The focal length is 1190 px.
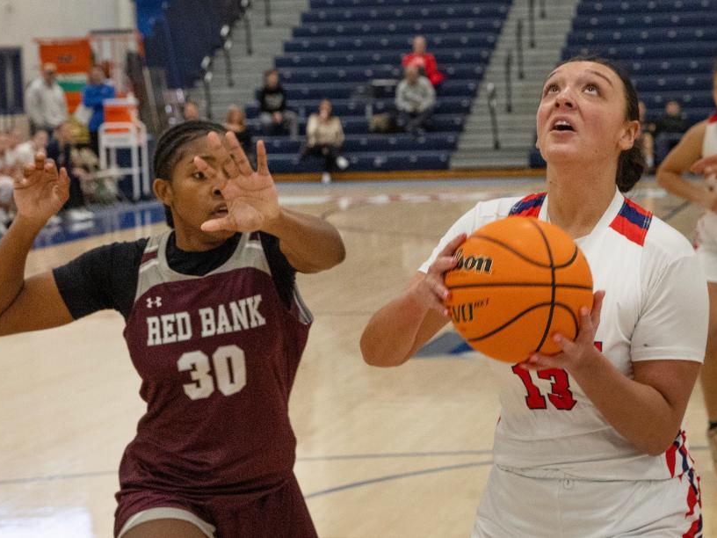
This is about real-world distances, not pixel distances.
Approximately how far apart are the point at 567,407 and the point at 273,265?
3.14 ft

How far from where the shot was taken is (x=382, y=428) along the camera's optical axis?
5.82 m

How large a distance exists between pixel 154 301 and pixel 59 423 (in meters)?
3.32

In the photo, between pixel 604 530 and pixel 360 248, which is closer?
pixel 604 530

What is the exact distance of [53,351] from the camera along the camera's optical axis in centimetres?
796

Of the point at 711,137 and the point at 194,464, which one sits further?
the point at 711,137

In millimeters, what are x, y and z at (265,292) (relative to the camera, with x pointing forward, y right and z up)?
(3013, -234, -59)

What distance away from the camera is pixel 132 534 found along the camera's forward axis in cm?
282

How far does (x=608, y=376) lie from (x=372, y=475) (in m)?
3.07

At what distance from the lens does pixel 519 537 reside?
2.44m

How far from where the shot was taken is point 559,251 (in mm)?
2158

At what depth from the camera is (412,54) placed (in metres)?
23.2

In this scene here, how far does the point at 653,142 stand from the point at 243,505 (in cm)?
1773

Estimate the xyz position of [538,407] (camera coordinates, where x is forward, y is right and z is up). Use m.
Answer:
(2.43, 0.37, -0.28)

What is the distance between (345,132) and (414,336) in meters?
20.6

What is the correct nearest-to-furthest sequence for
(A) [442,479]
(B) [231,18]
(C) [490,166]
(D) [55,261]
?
(A) [442,479] → (D) [55,261] → (C) [490,166] → (B) [231,18]

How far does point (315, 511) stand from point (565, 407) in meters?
2.49

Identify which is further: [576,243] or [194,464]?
[194,464]

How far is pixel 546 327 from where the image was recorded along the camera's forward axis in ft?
6.89

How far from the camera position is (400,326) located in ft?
7.88

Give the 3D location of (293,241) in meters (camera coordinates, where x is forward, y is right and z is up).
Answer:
(2.87, -0.16, 0.07)

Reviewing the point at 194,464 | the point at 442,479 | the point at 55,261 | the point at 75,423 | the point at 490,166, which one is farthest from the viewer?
the point at 490,166

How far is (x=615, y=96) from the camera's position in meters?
2.46
